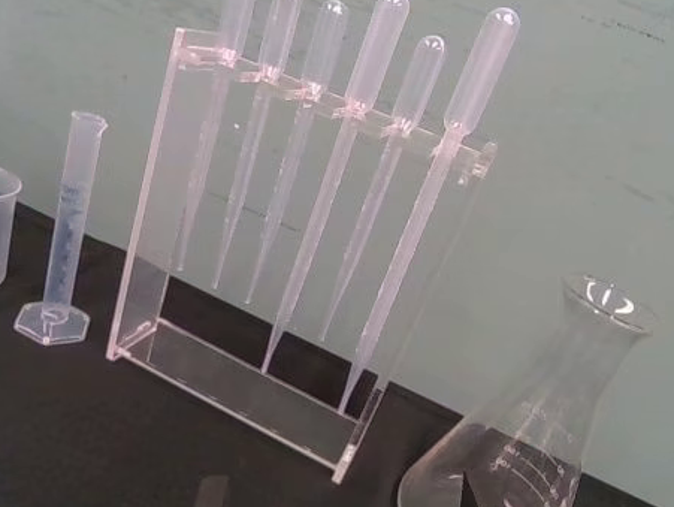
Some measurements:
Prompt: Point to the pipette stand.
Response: <165, 216>

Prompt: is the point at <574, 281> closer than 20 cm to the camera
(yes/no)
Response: no

